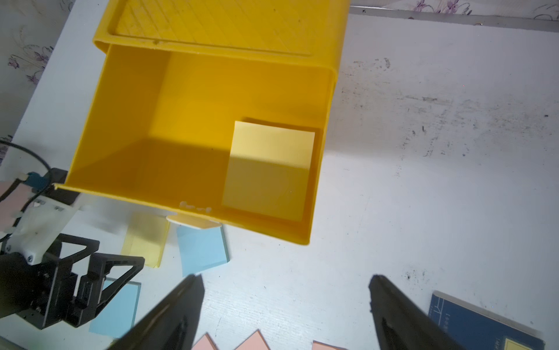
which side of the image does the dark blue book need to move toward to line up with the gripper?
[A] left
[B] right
A
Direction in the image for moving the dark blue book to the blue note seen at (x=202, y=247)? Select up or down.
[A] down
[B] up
B
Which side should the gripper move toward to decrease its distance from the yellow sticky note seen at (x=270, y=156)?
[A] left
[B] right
A
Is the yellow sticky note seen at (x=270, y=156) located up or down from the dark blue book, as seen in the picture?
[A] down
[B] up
B
